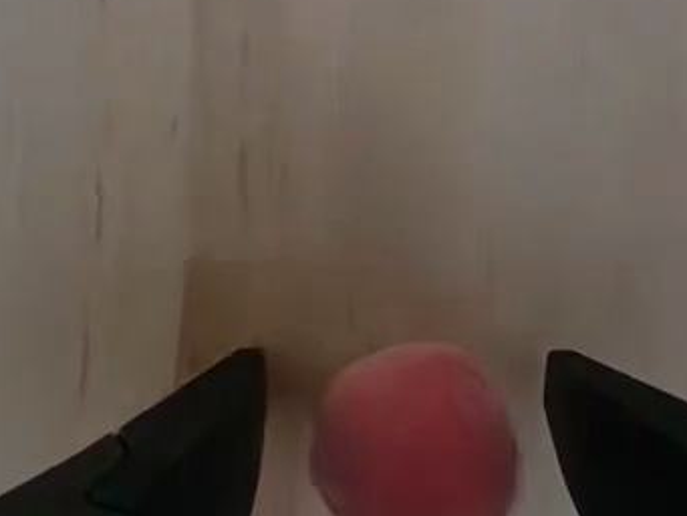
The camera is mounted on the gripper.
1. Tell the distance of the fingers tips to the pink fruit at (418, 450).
2.0 cm.
